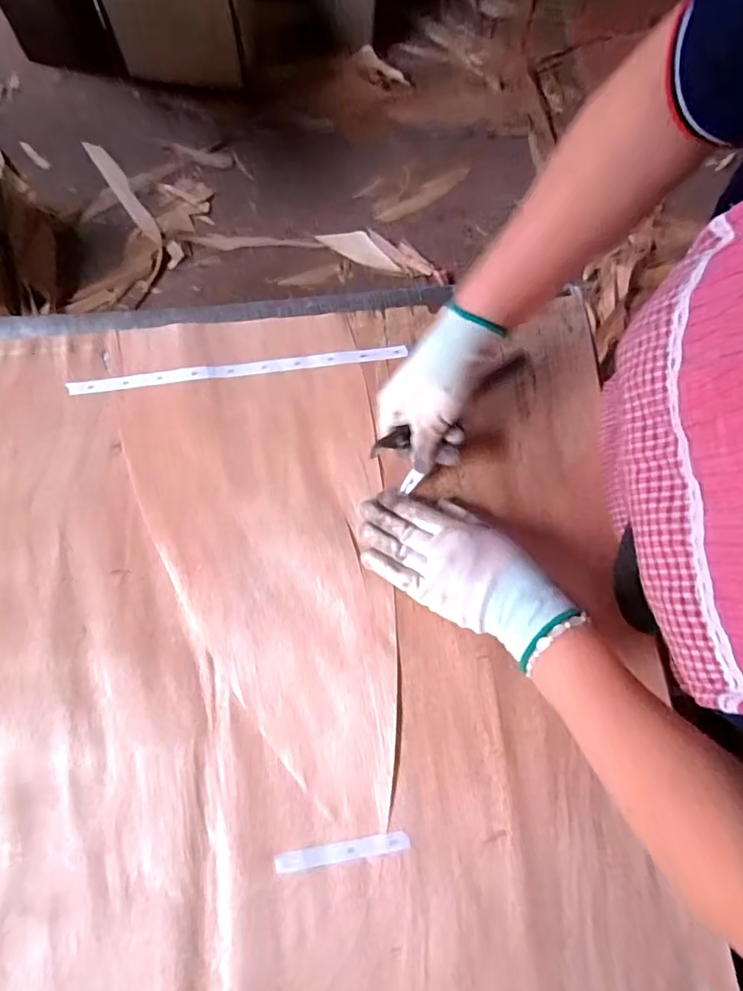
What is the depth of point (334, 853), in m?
0.396
